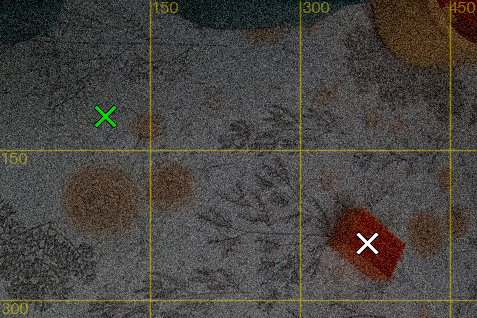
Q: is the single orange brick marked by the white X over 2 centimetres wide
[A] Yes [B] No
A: A
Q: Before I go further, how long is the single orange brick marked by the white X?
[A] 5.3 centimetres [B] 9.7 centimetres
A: A
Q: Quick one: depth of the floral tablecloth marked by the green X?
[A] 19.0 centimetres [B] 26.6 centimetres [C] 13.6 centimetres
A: B
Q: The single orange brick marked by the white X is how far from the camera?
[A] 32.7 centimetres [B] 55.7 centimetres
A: A
